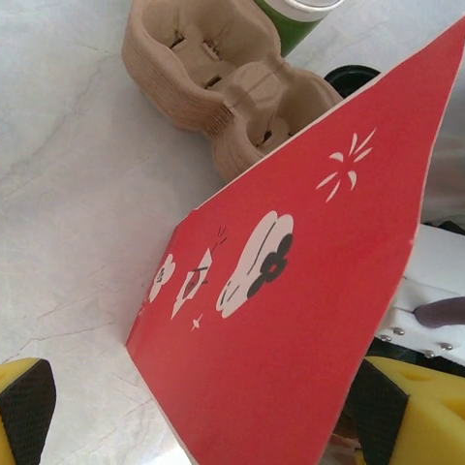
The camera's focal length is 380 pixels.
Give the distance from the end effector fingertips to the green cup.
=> 0.297 m
